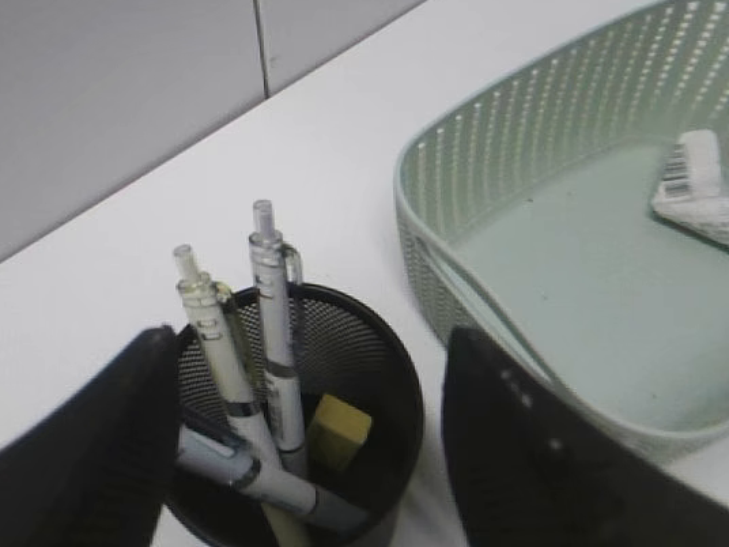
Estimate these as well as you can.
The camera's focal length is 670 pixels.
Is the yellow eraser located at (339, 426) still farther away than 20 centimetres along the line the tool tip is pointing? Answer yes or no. No.
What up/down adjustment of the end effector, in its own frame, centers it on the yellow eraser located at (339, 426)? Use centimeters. Down: 7.5 centimetres.
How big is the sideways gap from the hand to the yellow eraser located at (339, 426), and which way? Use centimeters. Right: 1.2 centimetres.
